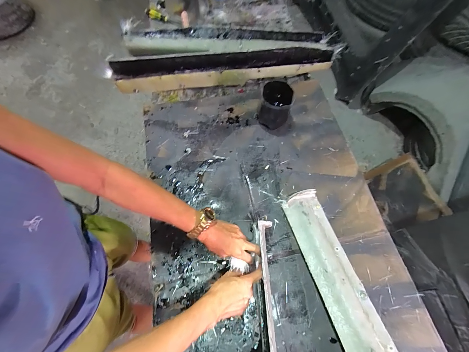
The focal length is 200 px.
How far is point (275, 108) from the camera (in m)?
0.61
